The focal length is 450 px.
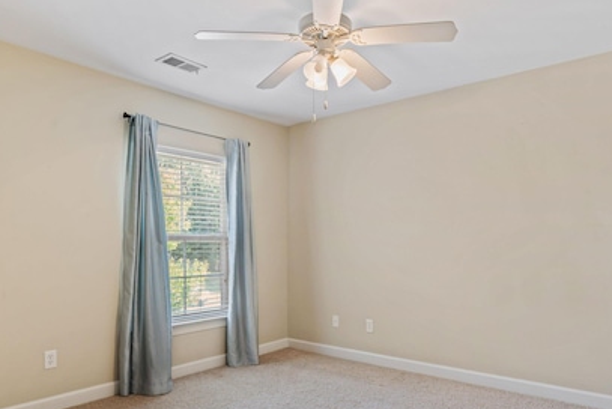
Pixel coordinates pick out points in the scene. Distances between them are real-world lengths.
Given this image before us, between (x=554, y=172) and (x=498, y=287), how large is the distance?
990 millimetres

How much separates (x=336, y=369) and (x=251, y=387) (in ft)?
2.88

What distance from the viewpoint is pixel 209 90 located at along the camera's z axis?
4016 mm

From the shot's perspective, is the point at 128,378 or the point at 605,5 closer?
the point at 605,5

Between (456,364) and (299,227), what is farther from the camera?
(299,227)

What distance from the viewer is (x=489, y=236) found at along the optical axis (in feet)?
11.9

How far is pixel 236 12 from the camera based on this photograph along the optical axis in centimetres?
269

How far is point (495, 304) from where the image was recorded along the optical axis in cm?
356

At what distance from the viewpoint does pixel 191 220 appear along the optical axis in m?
4.23

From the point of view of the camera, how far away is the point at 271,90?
3.95m

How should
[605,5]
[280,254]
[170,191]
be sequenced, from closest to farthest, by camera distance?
[605,5], [170,191], [280,254]

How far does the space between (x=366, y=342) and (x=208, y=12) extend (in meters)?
3.20

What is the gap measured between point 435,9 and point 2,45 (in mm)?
2769

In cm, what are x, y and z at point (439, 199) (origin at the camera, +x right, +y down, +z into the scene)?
(119, -4, 395)

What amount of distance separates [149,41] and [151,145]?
0.93 metres

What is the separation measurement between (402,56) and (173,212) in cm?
234

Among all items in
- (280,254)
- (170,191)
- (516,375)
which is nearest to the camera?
(516,375)

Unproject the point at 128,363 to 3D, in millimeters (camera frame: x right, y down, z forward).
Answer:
(-1380, 1242, 3428)

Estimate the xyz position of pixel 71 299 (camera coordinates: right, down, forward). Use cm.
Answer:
(-172, 71, 329)

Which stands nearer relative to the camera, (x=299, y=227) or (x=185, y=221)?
(x=185, y=221)

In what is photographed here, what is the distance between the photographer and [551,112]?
3.40m

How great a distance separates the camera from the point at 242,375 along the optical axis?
155 inches

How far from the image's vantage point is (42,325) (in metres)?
3.12
